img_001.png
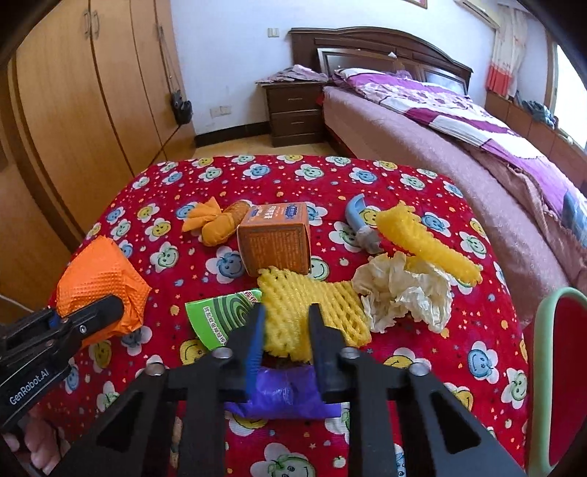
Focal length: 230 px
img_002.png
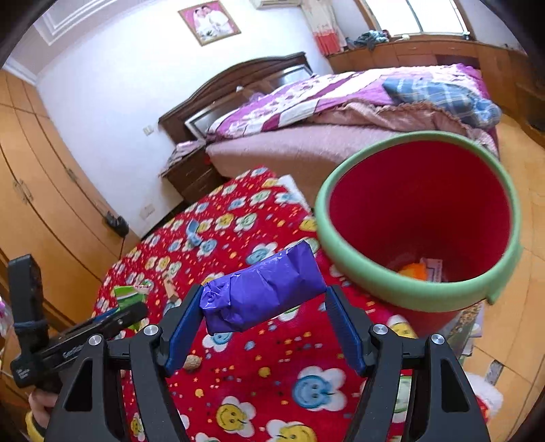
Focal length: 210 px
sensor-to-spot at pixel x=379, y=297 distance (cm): 13.8
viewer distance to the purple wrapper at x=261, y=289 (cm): 10.8
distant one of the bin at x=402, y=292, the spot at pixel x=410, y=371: bin at x=402, y=292
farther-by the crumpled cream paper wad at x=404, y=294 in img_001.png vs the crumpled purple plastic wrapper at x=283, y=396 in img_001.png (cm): 2.1
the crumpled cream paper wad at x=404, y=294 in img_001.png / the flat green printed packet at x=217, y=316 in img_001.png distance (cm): 12.7
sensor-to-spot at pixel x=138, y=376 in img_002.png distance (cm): 4.6
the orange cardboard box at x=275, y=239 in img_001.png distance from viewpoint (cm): 15.8
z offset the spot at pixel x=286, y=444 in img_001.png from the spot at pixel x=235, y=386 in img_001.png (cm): 3.8
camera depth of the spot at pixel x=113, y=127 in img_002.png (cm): 144.1
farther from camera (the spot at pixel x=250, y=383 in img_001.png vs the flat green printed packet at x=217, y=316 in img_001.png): flat green printed packet at x=217, y=316 in img_001.png
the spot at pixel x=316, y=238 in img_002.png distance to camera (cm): 21.5
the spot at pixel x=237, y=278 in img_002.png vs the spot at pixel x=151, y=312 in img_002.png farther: spot at pixel x=151, y=312 in img_002.png
